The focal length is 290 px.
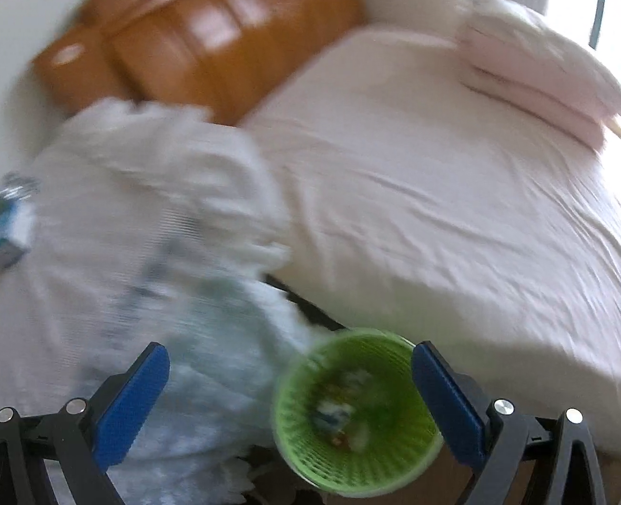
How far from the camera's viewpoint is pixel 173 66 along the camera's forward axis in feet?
1.732

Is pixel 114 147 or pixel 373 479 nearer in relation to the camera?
pixel 114 147

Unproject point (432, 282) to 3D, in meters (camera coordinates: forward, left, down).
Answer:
(0.494, -0.218, 0.051)

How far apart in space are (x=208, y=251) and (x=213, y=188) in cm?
6.2

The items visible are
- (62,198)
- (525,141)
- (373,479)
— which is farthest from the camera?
(525,141)

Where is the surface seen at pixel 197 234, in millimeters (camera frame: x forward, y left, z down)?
(251, 101, -16)

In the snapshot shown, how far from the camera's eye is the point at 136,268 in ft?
0.686

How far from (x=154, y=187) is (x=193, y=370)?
0.208 metres

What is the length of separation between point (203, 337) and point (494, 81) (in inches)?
43.94

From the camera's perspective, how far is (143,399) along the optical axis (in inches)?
3.14

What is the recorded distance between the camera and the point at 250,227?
272 mm

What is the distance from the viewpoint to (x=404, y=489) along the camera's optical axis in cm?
66.4

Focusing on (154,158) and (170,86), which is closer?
(154,158)

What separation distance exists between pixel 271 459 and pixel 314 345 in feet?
2.022

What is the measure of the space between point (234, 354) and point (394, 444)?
38.5cm

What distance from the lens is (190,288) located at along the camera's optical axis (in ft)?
0.864

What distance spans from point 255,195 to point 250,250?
7.6 cm

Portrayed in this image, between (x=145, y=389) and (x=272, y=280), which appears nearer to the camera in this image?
(x=145, y=389)

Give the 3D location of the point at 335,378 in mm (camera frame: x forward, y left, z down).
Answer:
(614, -60, 280)

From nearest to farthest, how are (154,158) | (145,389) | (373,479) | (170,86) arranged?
(145,389), (154,158), (373,479), (170,86)

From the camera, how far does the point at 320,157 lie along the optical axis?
682 mm

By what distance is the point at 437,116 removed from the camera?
2.432 feet

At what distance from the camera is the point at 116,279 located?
195 millimetres
